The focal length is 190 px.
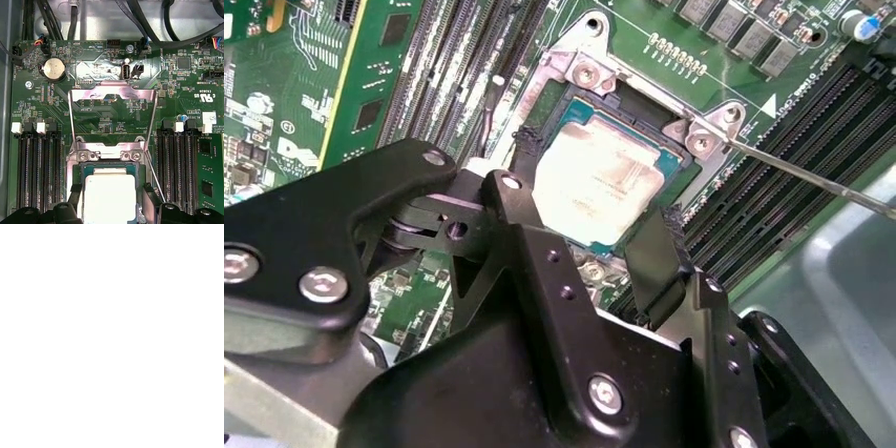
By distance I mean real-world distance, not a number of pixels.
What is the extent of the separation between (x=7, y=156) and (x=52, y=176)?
1.73 inches

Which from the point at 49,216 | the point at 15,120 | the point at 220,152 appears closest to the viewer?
the point at 49,216

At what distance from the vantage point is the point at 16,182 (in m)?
0.158

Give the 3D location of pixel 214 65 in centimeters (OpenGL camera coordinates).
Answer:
(9.9, 4.4, -18.6)

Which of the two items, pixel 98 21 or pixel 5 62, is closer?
pixel 5 62

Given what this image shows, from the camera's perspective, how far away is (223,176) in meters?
0.141

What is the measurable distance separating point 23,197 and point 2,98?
89 mm

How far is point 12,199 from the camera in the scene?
0.514 feet

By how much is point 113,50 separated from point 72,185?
0.126 m

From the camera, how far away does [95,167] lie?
16.0 centimetres

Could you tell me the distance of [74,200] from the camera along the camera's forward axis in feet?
0.392

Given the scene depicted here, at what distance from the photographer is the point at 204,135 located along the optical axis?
0.160m

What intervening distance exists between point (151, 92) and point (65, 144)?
0.302 ft

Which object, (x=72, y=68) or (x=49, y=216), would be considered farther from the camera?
(x=72, y=68)

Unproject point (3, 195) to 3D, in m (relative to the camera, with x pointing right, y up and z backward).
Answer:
(-0.093, -0.072, -0.154)

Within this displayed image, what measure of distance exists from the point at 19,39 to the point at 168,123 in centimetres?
16.5

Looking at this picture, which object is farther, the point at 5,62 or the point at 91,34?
the point at 91,34

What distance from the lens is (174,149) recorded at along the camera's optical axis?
170mm

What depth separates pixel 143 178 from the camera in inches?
6.57

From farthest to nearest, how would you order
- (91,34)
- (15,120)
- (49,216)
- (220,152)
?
(91,34)
(15,120)
(220,152)
(49,216)

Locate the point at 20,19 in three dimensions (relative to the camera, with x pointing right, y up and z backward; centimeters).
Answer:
(-9.5, 9.7, -19.0)

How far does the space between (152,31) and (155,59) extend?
34mm

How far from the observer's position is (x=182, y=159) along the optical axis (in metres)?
0.169
